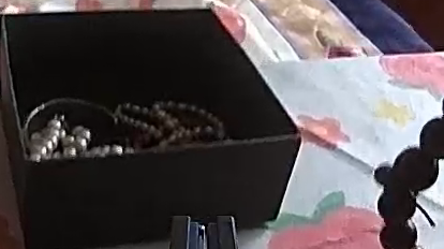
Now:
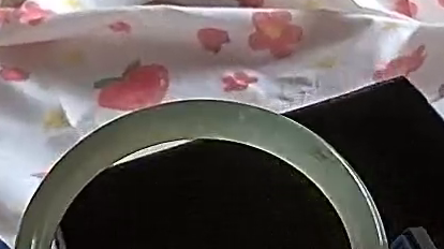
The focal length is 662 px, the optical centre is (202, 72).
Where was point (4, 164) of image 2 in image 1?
out of view
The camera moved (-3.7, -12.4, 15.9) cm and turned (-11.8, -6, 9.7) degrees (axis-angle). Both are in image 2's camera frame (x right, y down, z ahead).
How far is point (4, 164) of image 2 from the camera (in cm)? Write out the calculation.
In image 1: out of view, so can't triangulate
Depth ≈ 57.8 cm
